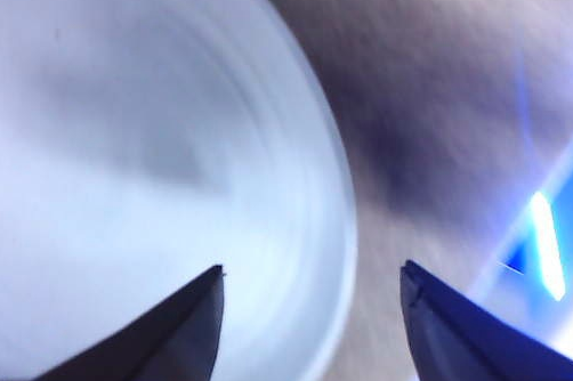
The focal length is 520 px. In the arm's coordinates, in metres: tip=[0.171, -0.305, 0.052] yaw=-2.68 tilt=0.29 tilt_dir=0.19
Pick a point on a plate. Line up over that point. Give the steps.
Plate: pixel (140, 137)
Going straight down, the gripper lands at: (348, 242)
Error right in the picture ≈ -0.068 m
Error up in the picture ≈ 0.028 m
Picture right, in the arm's axes = (cos(yaw), sin(yaw)) = (cos(-2.68), sin(-2.68)) = (-0.895, -0.445)
Picture up, in the arm's axes = (-sin(yaw), cos(yaw)) = (0.445, -0.895)
Move = error right * picture right + error up * picture up = -0.068 * (-0.895, -0.445) + 0.028 * (0.445, -0.895) = (0.073, 0.005) m
Goal = tip + move = (0.171, -0.305) + (0.073, 0.005) = (0.244, -0.300) m
Distance to move = sqrt(0.073^2 + 0.005^2) = 0.073 m
Lined up before moving (within 0.02 m)? 0.073 >= 0.02, so no
